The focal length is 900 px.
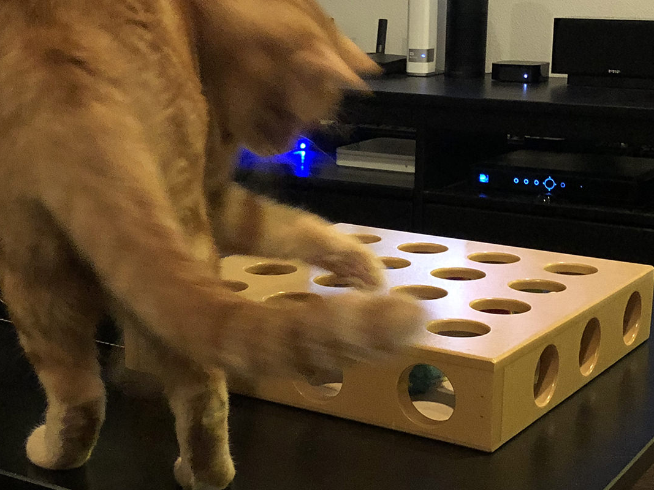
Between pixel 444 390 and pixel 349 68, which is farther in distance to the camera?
pixel 444 390

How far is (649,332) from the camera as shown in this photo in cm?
111

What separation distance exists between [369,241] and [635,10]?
68.5 inches

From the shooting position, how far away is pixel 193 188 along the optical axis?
587 millimetres

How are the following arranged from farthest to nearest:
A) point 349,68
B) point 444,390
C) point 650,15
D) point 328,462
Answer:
point 650,15
point 444,390
point 328,462
point 349,68

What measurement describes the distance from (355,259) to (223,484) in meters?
0.21

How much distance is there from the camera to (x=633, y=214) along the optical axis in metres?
2.17

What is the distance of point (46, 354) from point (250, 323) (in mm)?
212

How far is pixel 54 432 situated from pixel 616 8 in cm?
232

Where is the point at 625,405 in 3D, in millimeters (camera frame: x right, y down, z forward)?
(302, 163, 918)

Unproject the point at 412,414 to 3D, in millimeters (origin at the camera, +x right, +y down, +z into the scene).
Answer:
(81, 160, 853)

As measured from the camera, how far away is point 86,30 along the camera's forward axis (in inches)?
21.2

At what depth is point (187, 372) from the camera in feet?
1.97

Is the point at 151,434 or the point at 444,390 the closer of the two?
the point at 151,434

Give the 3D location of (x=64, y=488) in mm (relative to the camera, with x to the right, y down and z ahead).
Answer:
(-205, 190, 703)

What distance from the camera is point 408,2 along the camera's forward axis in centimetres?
277

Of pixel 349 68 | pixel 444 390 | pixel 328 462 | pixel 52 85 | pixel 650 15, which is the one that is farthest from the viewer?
pixel 650 15

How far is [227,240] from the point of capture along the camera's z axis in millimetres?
732

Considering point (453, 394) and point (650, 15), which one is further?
point (650, 15)

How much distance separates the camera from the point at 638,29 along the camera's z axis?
229cm

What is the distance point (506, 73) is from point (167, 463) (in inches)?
79.4

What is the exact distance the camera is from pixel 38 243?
0.56 m

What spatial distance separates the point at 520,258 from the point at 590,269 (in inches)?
3.5
